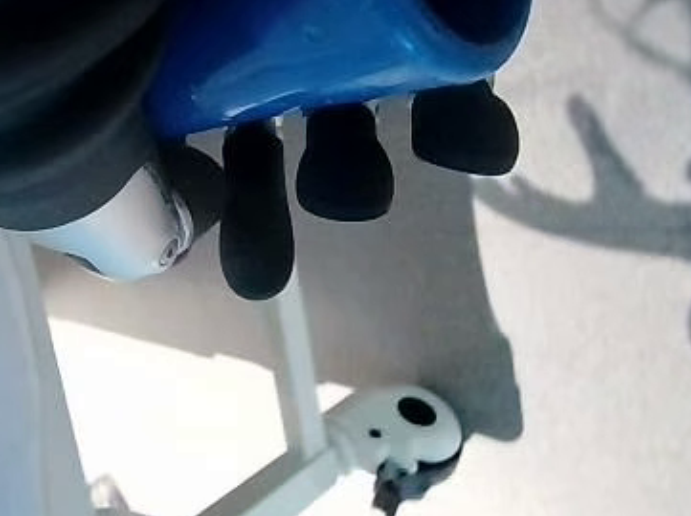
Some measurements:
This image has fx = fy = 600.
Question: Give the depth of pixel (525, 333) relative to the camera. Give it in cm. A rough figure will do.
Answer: 60 cm

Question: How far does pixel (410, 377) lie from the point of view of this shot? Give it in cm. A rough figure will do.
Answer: 69 cm

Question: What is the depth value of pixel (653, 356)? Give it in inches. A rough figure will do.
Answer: 22 in

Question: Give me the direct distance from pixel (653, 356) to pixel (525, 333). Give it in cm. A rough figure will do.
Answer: 10 cm

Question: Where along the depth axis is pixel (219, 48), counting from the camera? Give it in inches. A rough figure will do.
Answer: 3 in

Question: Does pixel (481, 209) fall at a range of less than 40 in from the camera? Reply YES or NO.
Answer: YES

